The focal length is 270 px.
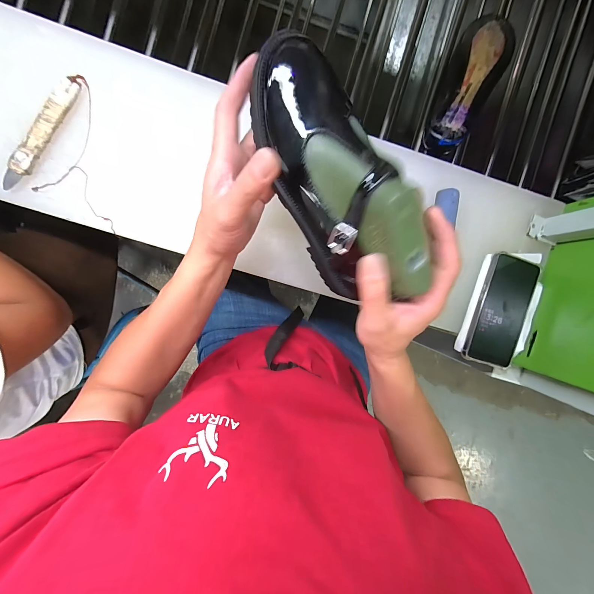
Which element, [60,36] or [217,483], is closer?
[217,483]

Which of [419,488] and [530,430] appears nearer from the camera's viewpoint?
[419,488]

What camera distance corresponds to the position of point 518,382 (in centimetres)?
45.9

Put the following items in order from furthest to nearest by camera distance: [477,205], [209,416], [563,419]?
[563,419] → [477,205] → [209,416]

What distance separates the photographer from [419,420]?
344 millimetres

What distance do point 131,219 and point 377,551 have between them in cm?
46.6

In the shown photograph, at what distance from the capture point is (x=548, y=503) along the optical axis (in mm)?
1292

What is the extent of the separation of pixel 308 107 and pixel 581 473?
1849 millimetres

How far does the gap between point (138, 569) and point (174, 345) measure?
0.21 m

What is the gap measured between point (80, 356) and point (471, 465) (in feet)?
4.95

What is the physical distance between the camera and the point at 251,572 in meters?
0.16

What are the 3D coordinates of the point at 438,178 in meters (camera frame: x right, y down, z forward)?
(0.199, -0.167, 0.385)

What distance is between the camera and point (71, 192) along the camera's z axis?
364 millimetres

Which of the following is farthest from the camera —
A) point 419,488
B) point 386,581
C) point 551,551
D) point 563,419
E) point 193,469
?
point 551,551

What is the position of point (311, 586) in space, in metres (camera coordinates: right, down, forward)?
(0.008, 0.166, 0.157)

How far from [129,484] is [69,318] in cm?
31.5

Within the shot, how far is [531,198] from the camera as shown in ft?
1.24

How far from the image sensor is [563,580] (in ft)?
4.32

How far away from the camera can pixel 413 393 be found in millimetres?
331

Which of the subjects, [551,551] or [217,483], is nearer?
[217,483]

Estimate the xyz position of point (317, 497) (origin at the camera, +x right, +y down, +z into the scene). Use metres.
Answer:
(0.015, 0.153, 0.209)

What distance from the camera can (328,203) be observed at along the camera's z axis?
240 millimetres

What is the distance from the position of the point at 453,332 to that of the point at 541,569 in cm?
185.6
